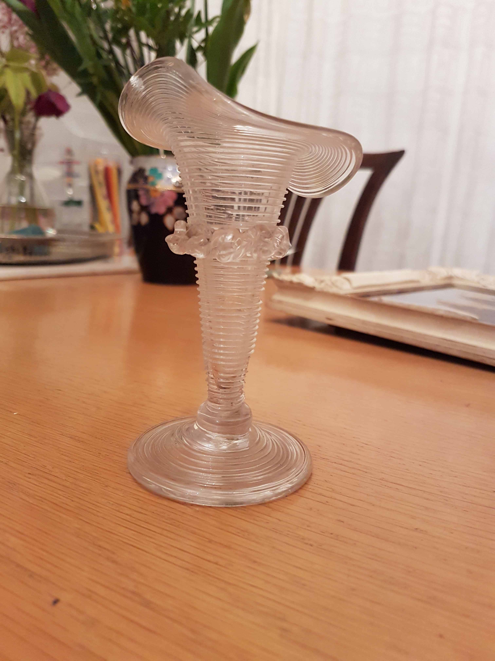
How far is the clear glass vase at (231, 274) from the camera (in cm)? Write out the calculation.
Opposite edges: (181, 59), (181, 502)
Real span ≈ 17.2 cm
Apparent span = 502 - 59 = 443 px
Focal length ≈ 500 px
Distance from the camera = focal length × real span / apparent span = 500 × 17.2 / 443 = 19.4 cm
